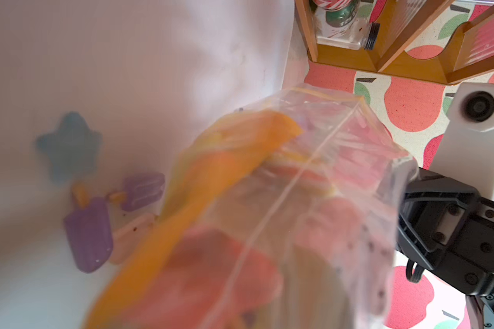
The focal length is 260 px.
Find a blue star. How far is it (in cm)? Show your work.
Position in the image: (68, 144)
Endpoints: (53, 130), (89, 173)
Apparent size = sqrt((89 - 53)**2 + (173 - 130)**2) = 56 px
Actual size ~ 1.8 cm
Depth = focal length * actual size / apparent size = 260 * 1.8 / 56 = 8.4 cm
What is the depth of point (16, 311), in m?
0.080
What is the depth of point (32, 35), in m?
0.066
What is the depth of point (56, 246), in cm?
8.8
